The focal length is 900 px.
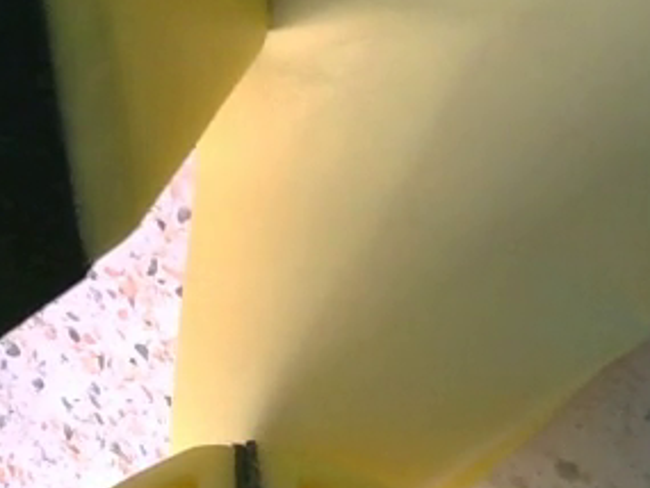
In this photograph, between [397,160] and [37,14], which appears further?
[397,160]

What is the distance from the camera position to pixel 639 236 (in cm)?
8.1

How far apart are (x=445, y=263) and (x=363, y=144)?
0.59 inches

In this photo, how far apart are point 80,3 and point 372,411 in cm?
6.0

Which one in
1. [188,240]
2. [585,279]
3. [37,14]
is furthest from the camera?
[188,240]

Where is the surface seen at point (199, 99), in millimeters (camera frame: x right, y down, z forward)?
(-12, -13, 81)

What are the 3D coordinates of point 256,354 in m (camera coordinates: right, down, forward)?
(-0.009, 0.014, 0.115)

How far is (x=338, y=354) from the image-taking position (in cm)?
10.6

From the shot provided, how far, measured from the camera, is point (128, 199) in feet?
0.236

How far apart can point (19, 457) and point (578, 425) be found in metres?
0.112

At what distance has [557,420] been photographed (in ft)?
0.302

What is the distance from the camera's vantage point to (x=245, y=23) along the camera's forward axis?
89 mm

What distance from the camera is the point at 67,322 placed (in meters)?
0.142

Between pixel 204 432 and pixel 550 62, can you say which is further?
pixel 204 432

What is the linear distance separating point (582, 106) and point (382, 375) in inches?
1.52

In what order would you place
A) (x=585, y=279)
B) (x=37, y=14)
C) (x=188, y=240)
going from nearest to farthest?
(x=37, y=14), (x=585, y=279), (x=188, y=240)

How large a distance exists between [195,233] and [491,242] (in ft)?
0.138

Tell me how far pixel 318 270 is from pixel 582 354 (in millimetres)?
31

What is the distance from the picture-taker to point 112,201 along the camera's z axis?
0.232 ft

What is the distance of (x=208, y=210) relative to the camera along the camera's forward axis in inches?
4.43

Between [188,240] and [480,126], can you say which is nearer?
[480,126]

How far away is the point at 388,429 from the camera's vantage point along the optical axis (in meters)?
0.104

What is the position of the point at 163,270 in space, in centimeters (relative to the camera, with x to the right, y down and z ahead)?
(-2.2, 0.4, 12.3)
